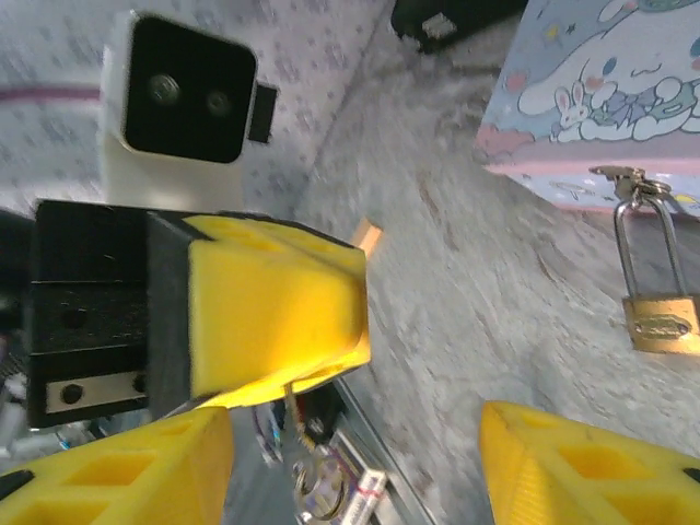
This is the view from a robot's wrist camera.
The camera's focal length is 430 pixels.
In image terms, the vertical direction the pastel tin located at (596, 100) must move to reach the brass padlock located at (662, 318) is down.
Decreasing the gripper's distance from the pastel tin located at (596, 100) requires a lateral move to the right.
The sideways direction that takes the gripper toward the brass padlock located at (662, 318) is right.
